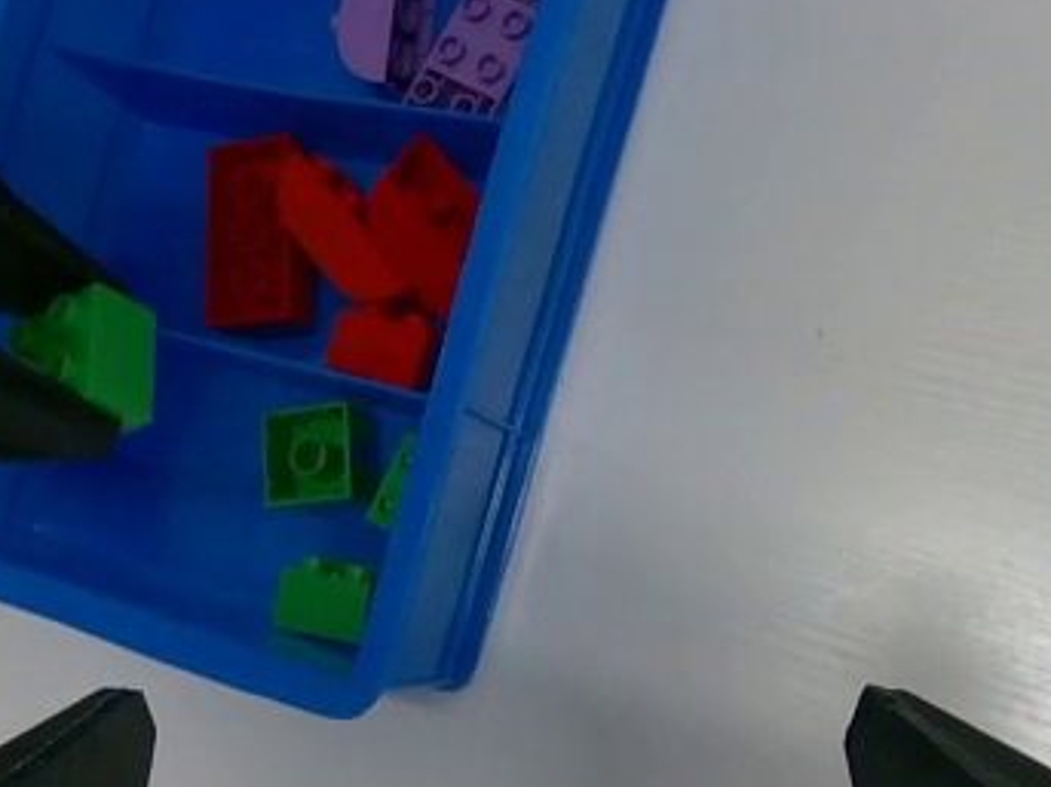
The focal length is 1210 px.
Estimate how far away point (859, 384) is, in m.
0.37
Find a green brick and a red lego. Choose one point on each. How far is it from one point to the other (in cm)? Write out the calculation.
Green brick: at (320, 445), depth: about 39.3 cm
Red lego: at (258, 271), depth: about 40.7 cm
Difference across the image: about 6.4 cm
Depth difference = 40.7 - 39.3 = 1.4 cm
Distance = sqrt(difference across the image^2 + depth difference^2) = sqrt(6.4^2 + 1.4^2) = 6.6 cm
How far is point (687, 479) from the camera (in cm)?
38.0
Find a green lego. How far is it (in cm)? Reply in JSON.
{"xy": [93, 338], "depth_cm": 28.5}
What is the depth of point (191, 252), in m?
0.44
